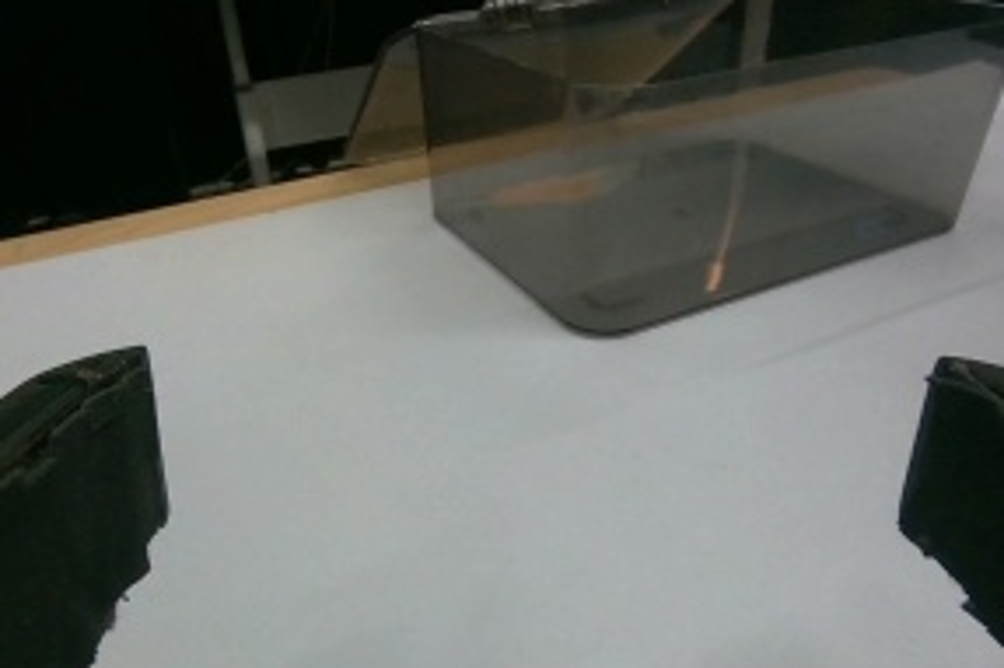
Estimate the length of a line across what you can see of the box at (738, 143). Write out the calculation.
True size ~ 25.7 cm
Opposite edges: (431, 184), (993, 110)
Size in pixels = sqrt((993 - 431)**2 + (184 - 110)**2) = 567 px
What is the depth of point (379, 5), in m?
1.746
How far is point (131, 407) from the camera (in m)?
0.080
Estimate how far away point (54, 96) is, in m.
1.582
